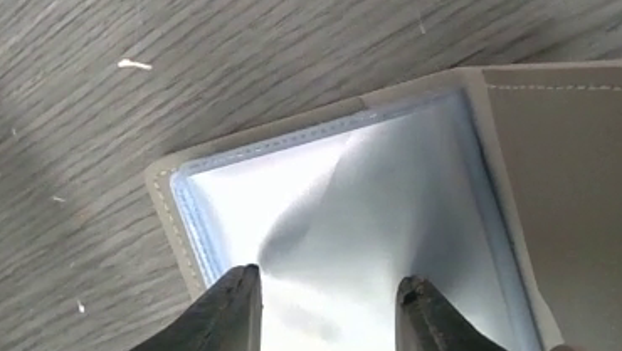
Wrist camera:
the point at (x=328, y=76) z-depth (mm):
157
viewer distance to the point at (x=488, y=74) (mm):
141
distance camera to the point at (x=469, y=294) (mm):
151
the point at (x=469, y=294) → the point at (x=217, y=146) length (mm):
68
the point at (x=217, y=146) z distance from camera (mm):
174
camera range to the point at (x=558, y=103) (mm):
131
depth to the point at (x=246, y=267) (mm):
151
